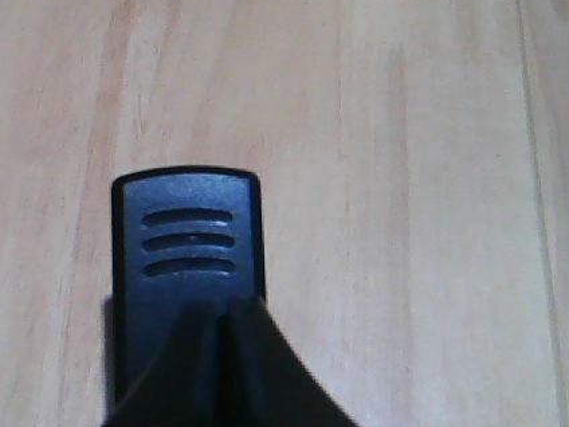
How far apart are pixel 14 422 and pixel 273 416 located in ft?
0.51

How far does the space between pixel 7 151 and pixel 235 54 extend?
0.326 feet

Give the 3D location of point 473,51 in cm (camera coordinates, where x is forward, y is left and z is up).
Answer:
(28.0, -7.7, 6.7)

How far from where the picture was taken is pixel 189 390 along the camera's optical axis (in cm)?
8.5

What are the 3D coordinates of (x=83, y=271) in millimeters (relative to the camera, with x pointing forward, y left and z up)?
(226, 70, -21)

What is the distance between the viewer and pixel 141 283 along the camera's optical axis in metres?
0.13

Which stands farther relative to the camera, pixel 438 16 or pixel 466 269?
pixel 438 16

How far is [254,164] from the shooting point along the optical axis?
248 mm

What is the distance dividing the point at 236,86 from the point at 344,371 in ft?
0.39

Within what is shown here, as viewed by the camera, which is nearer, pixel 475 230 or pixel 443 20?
pixel 475 230

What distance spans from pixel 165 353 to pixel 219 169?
52 millimetres

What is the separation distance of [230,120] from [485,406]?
0.13 m

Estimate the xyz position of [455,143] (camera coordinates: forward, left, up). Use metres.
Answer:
(0.258, -0.065, 0.027)

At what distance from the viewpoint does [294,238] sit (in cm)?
23.7

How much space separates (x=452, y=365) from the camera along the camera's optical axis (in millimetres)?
222

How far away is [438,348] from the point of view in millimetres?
224

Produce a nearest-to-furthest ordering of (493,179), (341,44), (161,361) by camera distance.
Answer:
(161,361) < (493,179) < (341,44)

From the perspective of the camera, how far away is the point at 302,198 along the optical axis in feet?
0.80

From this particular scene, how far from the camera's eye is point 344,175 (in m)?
0.25

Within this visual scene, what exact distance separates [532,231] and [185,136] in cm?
13.0

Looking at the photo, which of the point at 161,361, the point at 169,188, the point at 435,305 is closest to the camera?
the point at 161,361

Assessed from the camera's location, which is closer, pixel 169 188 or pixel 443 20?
pixel 169 188

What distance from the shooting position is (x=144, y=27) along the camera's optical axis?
276 millimetres
